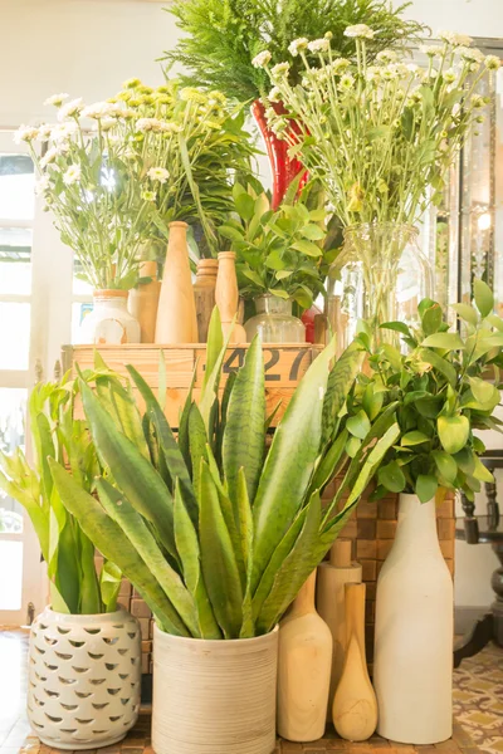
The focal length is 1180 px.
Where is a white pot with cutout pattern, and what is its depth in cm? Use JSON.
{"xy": [83, 679], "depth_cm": 173.3}
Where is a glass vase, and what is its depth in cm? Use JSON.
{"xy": [377, 280], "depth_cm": 209.2}
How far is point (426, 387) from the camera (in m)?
1.842
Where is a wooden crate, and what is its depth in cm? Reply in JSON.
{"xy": [194, 361], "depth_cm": 193.5}
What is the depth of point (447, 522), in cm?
195.9
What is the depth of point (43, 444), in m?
1.802
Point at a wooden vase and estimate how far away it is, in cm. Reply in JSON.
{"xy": [336, 602], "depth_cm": 187.4}
